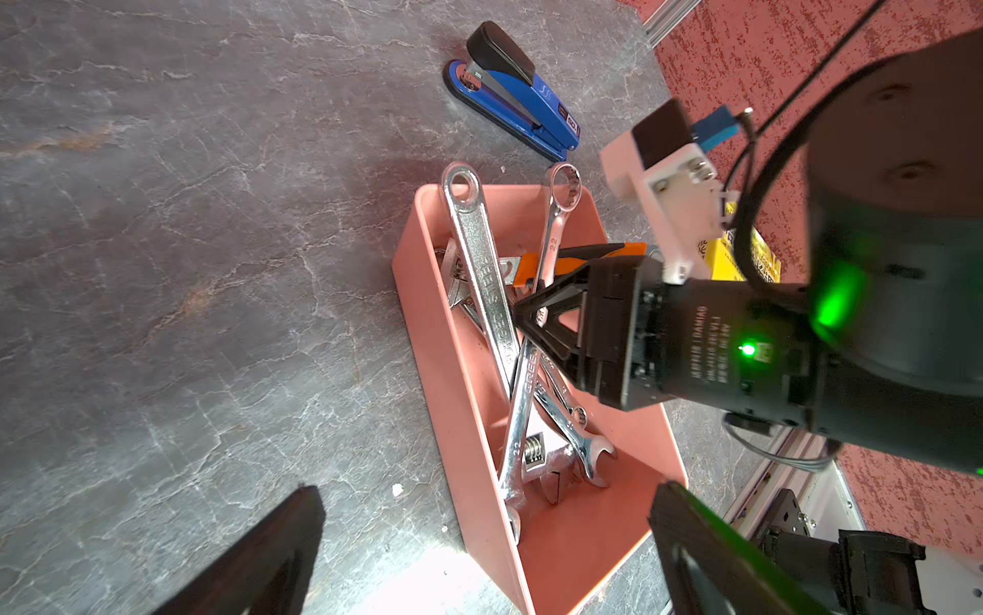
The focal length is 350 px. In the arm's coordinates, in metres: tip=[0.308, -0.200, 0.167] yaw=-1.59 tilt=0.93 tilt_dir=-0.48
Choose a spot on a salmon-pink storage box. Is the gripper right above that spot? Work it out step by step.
Salmon-pink storage box: pixel (581, 534)
Spot straight below the gripper: (363, 461)
Offset right in the picture ≈ 0.140 m
Offset up in the picture ≈ -0.046 m
Picture right, in the arm's axes = (cos(yaw), sin(yaw)) = (cos(-1.59), sin(-1.59)) = (-0.019, -1.000)
Picture up, in the arm's axes = (-sin(yaw), cos(yaw)) = (1.000, -0.019)
Move = offset right · picture right + offset up · picture up = 0.140 · (-0.019, -1.000) + (-0.046) · (1.000, -0.019) = (-0.049, -0.139) m
Target = tip + move = (0.308, -0.200) + (-0.049, -0.139) = (0.259, -0.339) m
Distance to move = √((-0.049)² + (-0.139)²) = 0.147 m
Lined up (within 0.02 m)? 0.147 ≥ 0.02, so no
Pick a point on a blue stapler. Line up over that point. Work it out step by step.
Blue stapler: pixel (496, 82)
Spot straight below the gripper: (363, 461)
Offset right in the picture ≈ 0.082 m
Offset up in the picture ≈ 0.318 m
Picture right, in the arm's axes = (cos(yaw), sin(yaw)) = (cos(-1.59), sin(-1.59)) = (-0.019, -1.000)
Picture up, in the arm's axes = (-sin(yaw), cos(yaw)) = (1.000, -0.019)
Move = offset right · picture right + offset up · picture up = 0.082 · (-0.019, -1.000) + 0.318 · (1.000, -0.019) = (0.316, -0.088) m
Target = tip + move = (0.308, -0.200) + (0.316, -0.088) = (0.624, -0.288) m
Distance to move = √(0.316² + (-0.088)²) = 0.328 m
Lined up before moving (within 0.02 m)? 0.328 ≥ 0.02, so no
